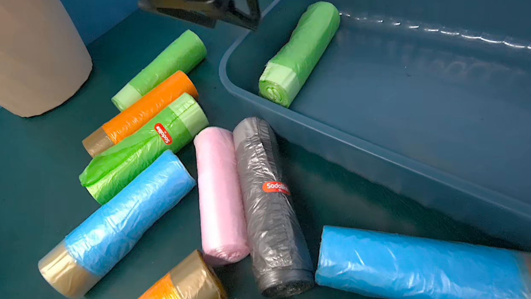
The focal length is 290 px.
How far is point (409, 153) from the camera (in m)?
0.284
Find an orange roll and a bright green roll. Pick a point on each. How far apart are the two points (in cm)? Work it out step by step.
Orange roll: at (144, 109), depth: about 36.2 cm
Bright green roll: at (286, 72), depth: about 32.8 cm
Offset across the image: about 17.7 cm
Depth offset = 36.2 - 32.8 = 3.4 cm
Straight-line distance = sqrt(offset across the image^2 + depth offset^2) = sqrt(17.7^2 + 3.4^2) = 18.0 cm
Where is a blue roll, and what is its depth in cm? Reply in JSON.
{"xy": [483, 282], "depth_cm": 17.9}
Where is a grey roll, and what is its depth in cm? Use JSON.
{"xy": [281, 257], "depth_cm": 21.3}
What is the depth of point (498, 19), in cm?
31.1
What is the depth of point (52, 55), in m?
0.439
